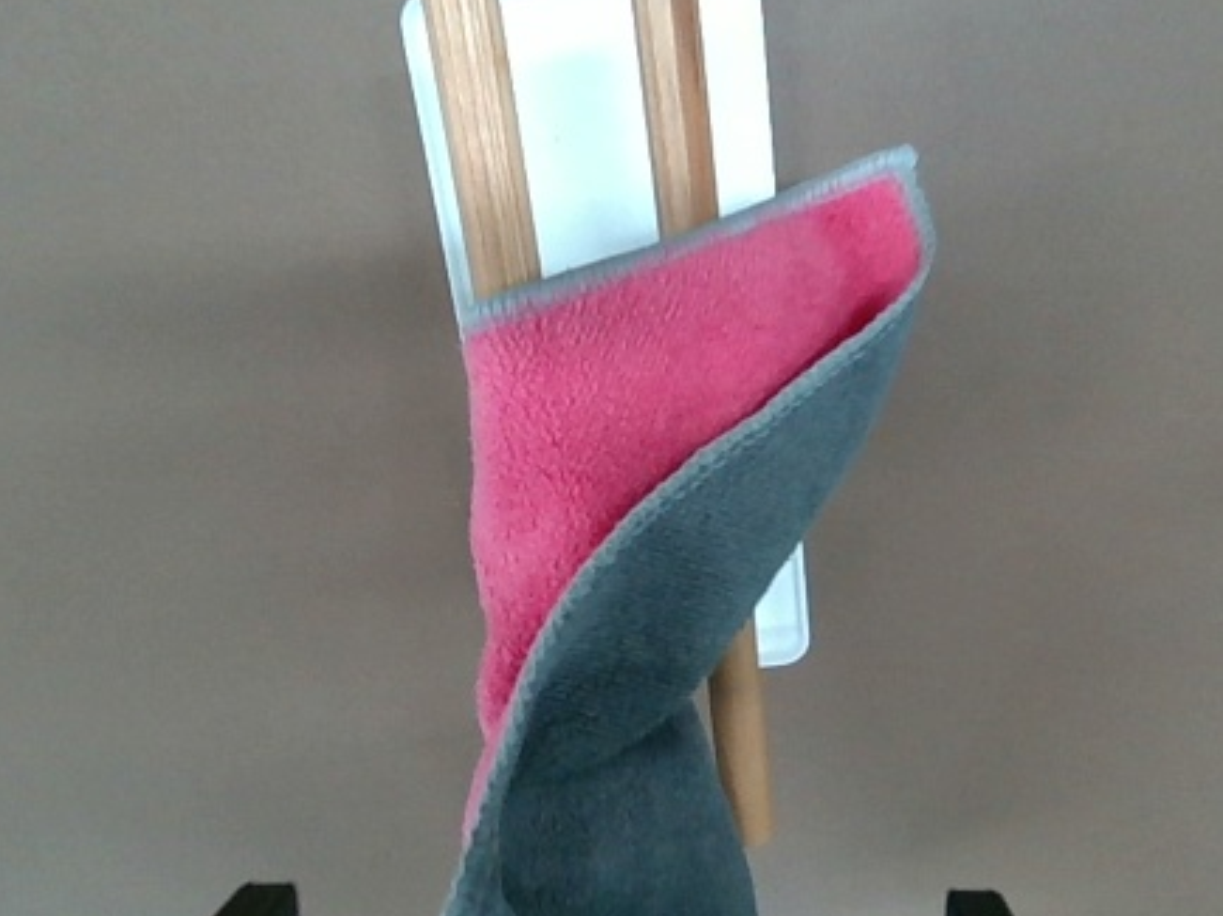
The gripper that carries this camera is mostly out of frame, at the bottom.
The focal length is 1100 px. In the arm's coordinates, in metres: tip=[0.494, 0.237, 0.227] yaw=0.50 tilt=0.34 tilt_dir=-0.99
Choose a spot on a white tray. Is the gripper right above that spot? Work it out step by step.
White tray: pixel (570, 46)
Spot straight below the gripper: (636, 645)
Gap right in the image: about -0.018 m
Gap up in the image: about 0.113 m
Image right, in the arm's axes = (cos(yaw), sin(yaw)) = (cos(0.50), sin(0.50)) = (0.878, 0.479)
Image up, in the arm's axes = (-sin(yaw), cos(yaw)) = (-0.479, 0.878)
Move = gap right * image right + gap up * image up = -0.018 * (0.878, 0.479) + 0.113 * (-0.479, 0.878) = (-0.070, 0.091) m
Goal = tip + move = (0.494, 0.237) + (-0.070, 0.091) = (0.424, 0.328) m
Length of the move = sqrt((-0.070)^2 + 0.091^2) = 0.115 m
Lined up (within 0.02 m)? 0.115 >= 0.02, so no
